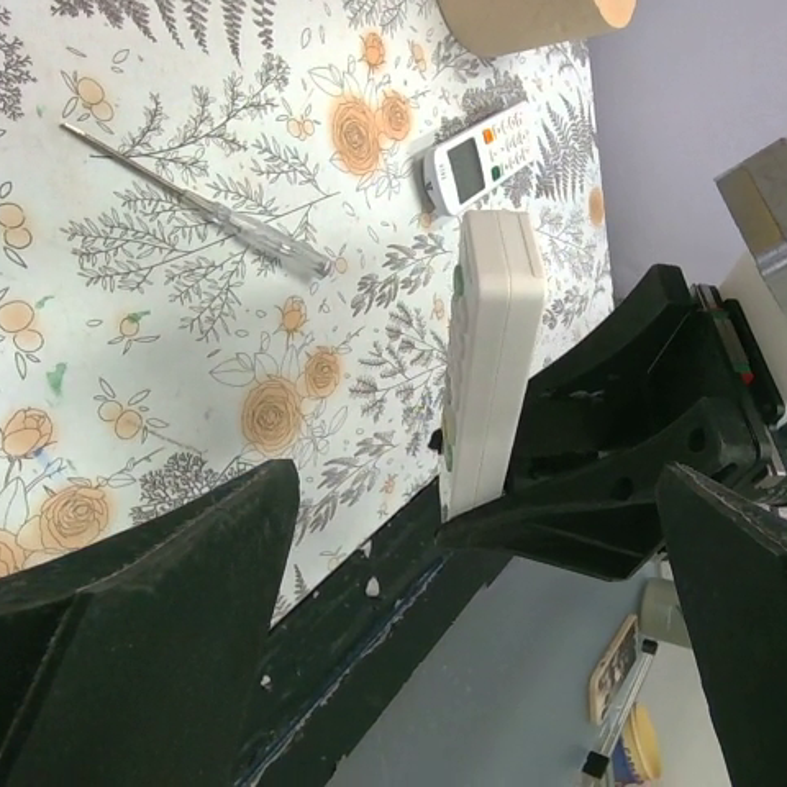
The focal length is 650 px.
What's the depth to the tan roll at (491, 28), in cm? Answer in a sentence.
The camera is 43.9 centimeters from the tan roll at (491, 28).
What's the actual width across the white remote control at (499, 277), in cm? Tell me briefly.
Maybe 2.4 centimeters.
